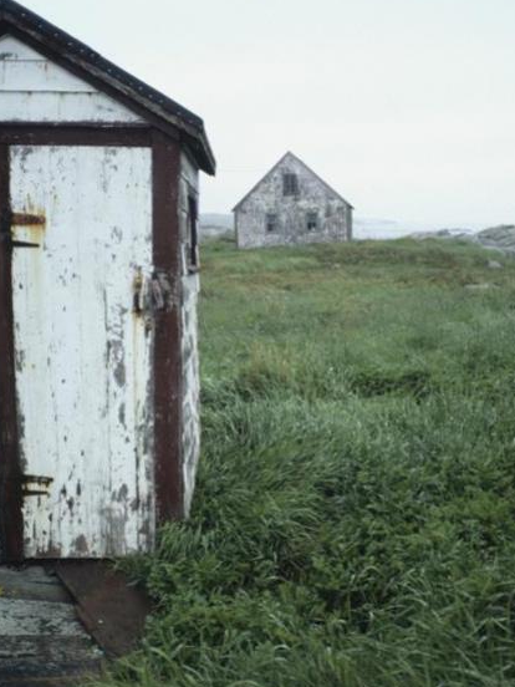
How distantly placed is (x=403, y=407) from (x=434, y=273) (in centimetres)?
1689

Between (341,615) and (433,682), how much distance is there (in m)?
1.07

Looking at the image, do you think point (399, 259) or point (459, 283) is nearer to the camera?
point (459, 283)

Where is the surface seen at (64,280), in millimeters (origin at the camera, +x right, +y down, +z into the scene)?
(-1196, -389, 4359)

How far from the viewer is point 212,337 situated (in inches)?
443

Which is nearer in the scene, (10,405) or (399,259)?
(10,405)

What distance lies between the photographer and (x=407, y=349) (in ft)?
31.9

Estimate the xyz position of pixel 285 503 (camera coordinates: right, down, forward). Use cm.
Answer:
(19, 109, 478)

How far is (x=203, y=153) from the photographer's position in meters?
4.95

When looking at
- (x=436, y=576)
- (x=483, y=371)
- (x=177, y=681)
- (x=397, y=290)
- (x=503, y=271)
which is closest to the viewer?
(x=177, y=681)

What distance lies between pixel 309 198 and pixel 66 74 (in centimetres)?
3648

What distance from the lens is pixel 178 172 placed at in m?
4.34

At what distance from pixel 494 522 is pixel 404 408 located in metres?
2.40

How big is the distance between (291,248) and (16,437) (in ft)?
106

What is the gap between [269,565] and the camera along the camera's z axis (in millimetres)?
4226

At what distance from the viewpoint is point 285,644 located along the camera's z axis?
3.37 meters

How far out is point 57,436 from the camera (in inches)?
175

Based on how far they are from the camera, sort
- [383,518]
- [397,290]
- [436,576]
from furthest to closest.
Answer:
[397,290] → [383,518] → [436,576]

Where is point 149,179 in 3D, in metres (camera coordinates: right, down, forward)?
(-0.66, -1.01, 4.33)

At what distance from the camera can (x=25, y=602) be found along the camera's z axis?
405 centimetres

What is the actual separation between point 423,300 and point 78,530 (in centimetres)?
1234

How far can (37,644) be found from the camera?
12.0 feet

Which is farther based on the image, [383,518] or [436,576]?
[383,518]
